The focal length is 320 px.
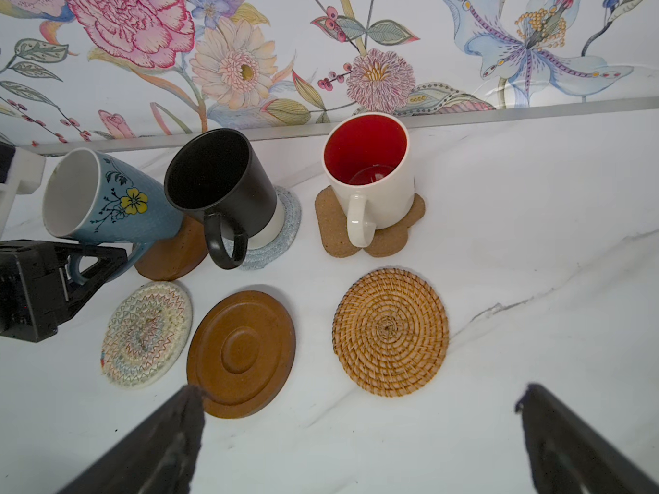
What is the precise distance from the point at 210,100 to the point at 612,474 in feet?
1.771

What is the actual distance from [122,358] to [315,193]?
0.262m

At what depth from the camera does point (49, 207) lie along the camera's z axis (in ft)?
1.066

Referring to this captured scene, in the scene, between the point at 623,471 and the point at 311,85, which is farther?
the point at 311,85

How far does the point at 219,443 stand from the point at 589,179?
0.428 m

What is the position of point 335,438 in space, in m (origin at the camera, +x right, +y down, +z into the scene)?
(0.007, 0.148, 0.282)

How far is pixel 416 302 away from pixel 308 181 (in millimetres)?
199

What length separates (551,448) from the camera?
8.0cm

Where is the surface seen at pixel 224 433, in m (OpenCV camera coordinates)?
(-0.092, 0.154, 0.311)

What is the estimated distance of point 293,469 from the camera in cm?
28.3

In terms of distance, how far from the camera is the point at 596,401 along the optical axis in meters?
0.237

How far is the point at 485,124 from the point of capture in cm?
36.8

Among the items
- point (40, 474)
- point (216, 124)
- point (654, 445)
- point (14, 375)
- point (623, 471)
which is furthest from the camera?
point (216, 124)

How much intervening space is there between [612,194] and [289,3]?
15.33 inches

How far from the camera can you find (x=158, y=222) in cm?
36.6

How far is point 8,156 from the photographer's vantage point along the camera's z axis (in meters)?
0.263

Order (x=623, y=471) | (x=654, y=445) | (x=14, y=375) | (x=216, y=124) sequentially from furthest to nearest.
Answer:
(x=216, y=124) → (x=14, y=375) → (x=654, y=445) → (x=623, y=471)

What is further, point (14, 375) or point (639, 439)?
point (14, 375)

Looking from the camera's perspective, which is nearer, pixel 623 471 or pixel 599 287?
pixel 623 471

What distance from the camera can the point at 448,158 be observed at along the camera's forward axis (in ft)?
1.194

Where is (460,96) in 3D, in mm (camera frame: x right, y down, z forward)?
(174, -186, 400)

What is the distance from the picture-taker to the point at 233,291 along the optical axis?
1.218 feet

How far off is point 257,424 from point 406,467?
0.434 ft
